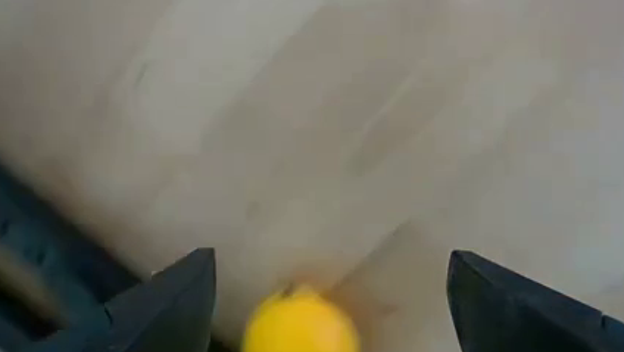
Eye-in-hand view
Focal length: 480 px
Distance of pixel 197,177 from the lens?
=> 22.7 cm
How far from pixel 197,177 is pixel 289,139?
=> 4.8 cm
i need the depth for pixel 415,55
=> 21.3 cm
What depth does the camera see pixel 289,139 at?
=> 22.2 cm
